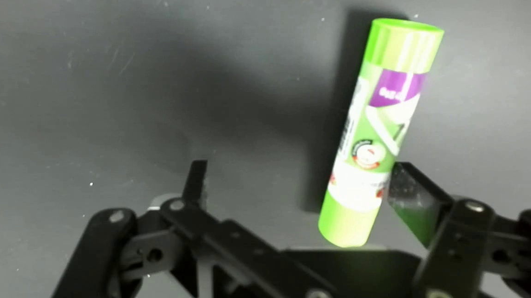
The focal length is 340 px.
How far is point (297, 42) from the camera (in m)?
0.15
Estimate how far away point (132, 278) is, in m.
0.11
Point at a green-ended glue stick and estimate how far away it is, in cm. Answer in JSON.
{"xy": [403, 41], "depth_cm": 12.9}
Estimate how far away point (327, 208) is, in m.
0.17
